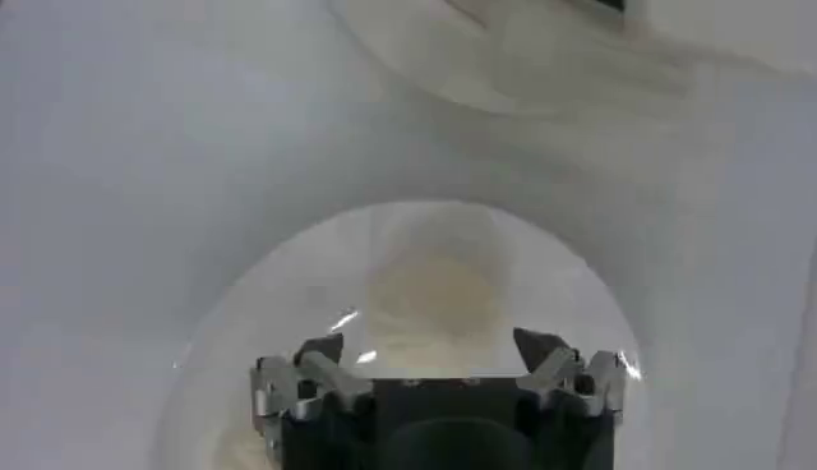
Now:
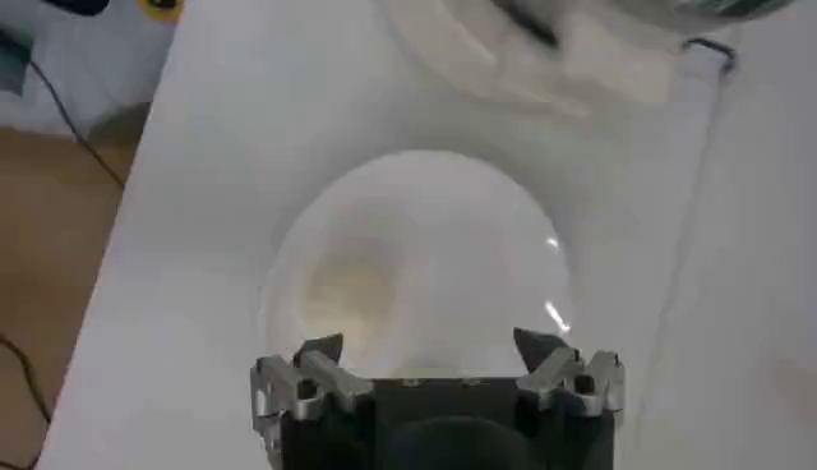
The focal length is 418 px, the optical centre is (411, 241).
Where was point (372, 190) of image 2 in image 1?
[317, 272]
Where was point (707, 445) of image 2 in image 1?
out of view
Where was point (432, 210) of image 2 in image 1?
[419, 288]
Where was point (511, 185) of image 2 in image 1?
[542, 239]
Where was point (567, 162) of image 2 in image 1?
[627, 190]
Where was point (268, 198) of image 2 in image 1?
[161, 296]
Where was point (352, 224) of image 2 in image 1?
[292, 325]
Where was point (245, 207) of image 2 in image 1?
[125, 314]
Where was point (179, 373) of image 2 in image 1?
out of view
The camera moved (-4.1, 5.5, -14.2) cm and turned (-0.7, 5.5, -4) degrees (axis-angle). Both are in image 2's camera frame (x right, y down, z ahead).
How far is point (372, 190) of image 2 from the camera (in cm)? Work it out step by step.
Same point in image 1: (317, 272)
Lens distortion: small
Corrected for the turn = (317, 272) rotated by (0.7, -5.5, 4) degrees = (272, 259)
Shift in x = 272 - 372 = -100 px
Pixels from centre = 272 - 411 = -139 px
Depth = (focal length · move right - pixels from centre · move ahead) / shift = (418 · (-4.1) - (-139) · (-14.2)) / (-100) = (-1713.8 - 1973.8) / (-100) = -3687.6 / (-100) = 36.9 cm
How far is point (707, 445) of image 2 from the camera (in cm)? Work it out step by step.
Same point in image 1: out of view, so can't triangulate
Depth by eye ≈ 52.7 cm
